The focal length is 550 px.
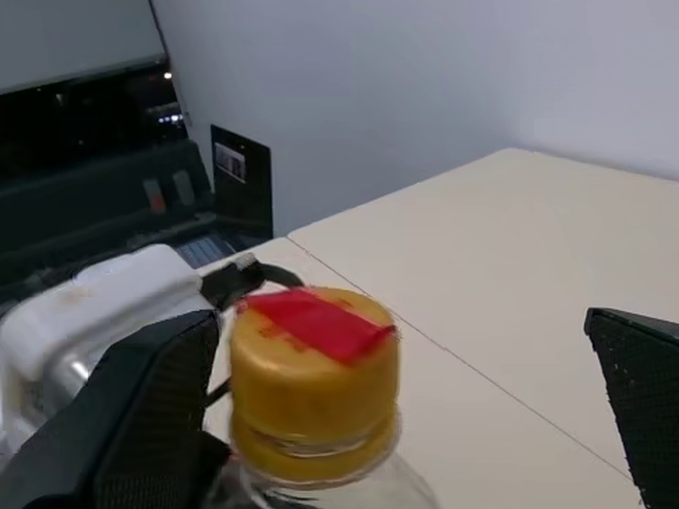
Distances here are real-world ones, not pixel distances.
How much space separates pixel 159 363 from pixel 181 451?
16mm

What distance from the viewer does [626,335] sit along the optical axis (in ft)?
0.287

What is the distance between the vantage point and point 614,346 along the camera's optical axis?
0.302 ft

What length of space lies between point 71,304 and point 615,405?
125mm

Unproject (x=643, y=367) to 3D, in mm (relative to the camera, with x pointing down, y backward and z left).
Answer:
(17, -83, -47)

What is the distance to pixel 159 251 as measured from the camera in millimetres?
157

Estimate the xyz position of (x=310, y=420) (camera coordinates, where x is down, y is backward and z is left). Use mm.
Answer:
(24, -80, 4)

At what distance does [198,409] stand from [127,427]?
2.1 cm

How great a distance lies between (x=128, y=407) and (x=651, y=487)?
0.076 m

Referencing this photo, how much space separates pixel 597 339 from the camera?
98 mm

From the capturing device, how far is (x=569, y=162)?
75.0 cm

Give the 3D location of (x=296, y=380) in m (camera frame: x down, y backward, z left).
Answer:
(0.018, -0.078, 0.006)

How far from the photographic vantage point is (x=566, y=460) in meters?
0.314

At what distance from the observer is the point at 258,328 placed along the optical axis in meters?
0.087

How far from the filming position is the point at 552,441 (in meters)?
0.329

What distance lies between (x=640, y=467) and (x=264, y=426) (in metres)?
0.059

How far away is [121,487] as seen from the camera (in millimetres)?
62
